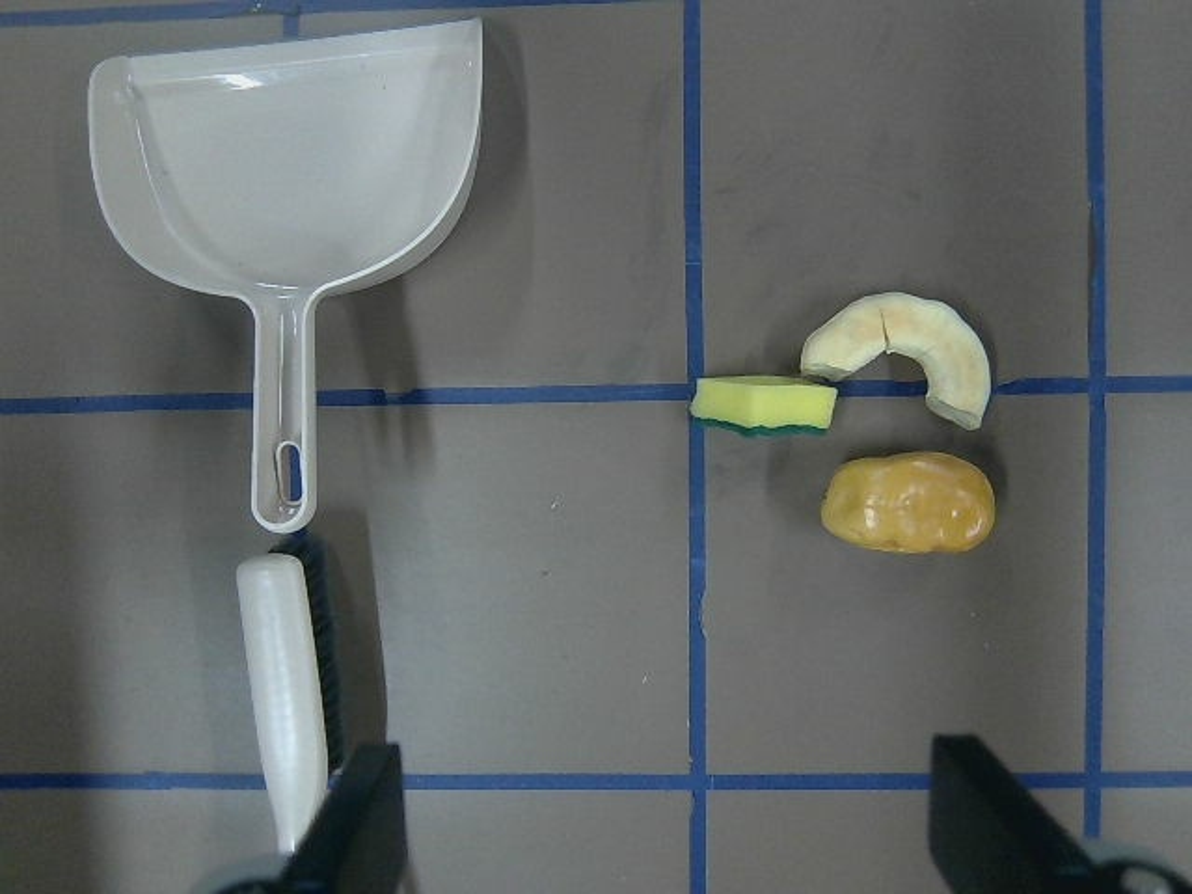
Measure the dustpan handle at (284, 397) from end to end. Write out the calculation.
Actual span: about 12.4 cm
Opposite edges: (284, 298), (284, 531)
Span in pixels = 531 - 298 = 233 px
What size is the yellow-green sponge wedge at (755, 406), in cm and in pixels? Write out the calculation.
Actual span: about 8.0 cm
Opposite edges: (691, 406), (833, 406)
Span in pixels = 833 - 691 = 142 px
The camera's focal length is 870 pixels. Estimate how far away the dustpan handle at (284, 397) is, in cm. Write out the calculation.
Distance from the camera = focal length * actual span / span in pixels = 870 * 12.4 / 233 = 46.3 cm
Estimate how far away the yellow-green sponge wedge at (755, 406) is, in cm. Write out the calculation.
Distance from the camera = focal length * actual span / span in pixels = 870 * 8.0 / 142 = 49.0 cm
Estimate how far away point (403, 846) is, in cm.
14.8
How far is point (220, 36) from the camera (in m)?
0.527
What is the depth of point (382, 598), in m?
0.535
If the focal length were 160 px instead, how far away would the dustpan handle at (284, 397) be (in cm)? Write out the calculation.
Distance from the camera = focal length * actual span / span in pixels = 160 * 12.4 / 233 = 8.5 cm
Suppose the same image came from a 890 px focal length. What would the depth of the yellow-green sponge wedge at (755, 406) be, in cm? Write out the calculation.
Distance from the camera = focal length * actual span / span in pixels = 890 * 8.0 / 142 = 50.1 cm
